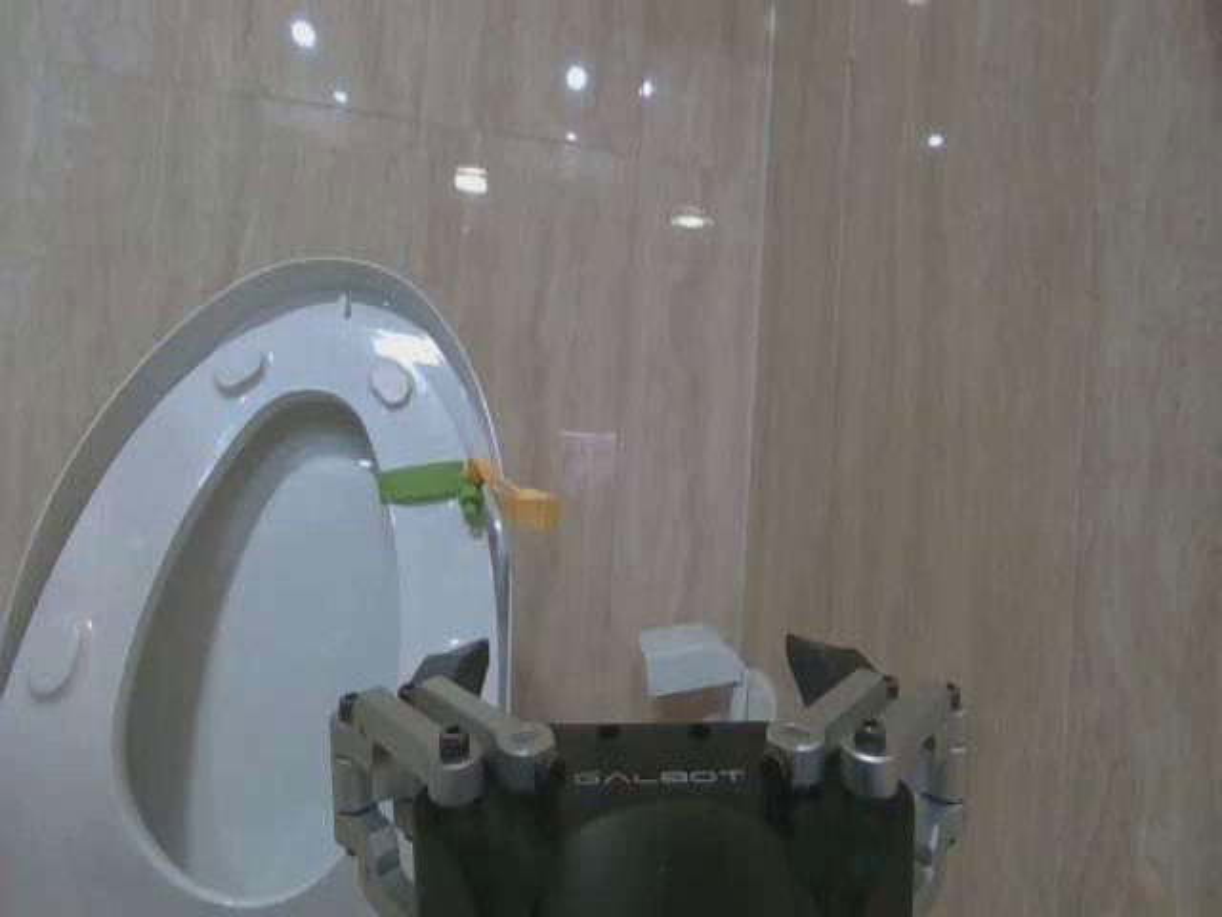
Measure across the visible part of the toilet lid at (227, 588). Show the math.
Physical span ≈ 39.7 cm
Edges: (14, 588), (508, 588)
Span in pixels = 508 − 14 = 494 px
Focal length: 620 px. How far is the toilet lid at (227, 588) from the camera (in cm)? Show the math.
Depth = focal length × physical span ÷ span in pixels = 620 × 39.7 ÷ 494 = 49.8 cm
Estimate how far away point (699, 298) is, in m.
0.841
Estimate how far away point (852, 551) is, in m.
0.577
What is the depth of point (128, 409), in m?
0.536
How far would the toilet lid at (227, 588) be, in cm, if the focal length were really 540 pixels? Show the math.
Depth = focal length × physical span ÷ span in pixels = 540 × 39.7 ÷ 494 = 43.4 cm
